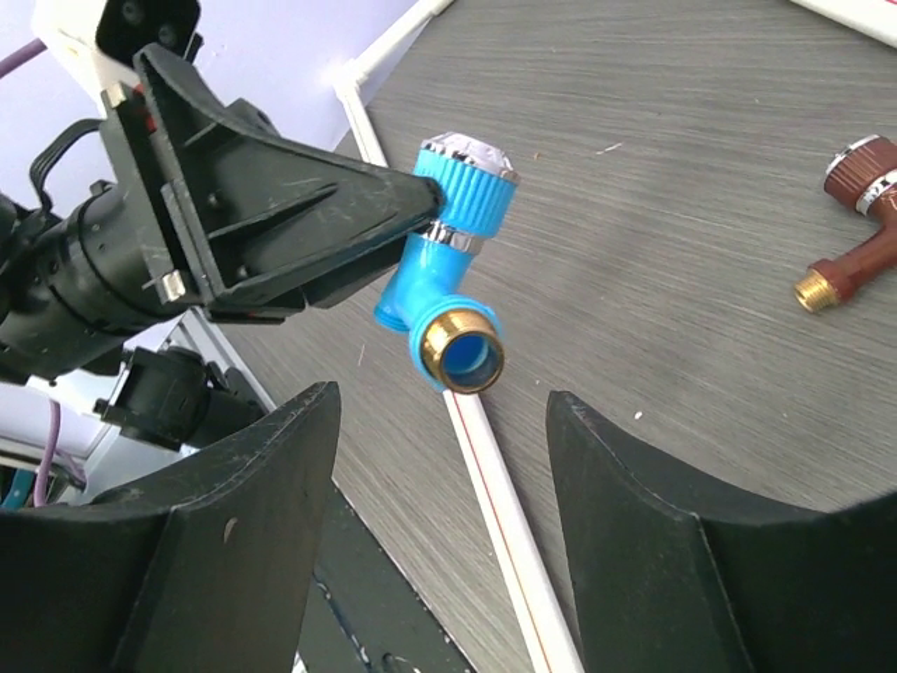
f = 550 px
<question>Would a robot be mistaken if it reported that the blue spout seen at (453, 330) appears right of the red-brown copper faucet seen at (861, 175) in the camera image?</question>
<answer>Yes</answer>
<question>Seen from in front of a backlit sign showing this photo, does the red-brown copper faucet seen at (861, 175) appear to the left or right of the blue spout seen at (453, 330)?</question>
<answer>Right</answer>
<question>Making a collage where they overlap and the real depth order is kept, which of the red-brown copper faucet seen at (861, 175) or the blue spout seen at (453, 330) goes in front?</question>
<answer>The blue spout</answer>
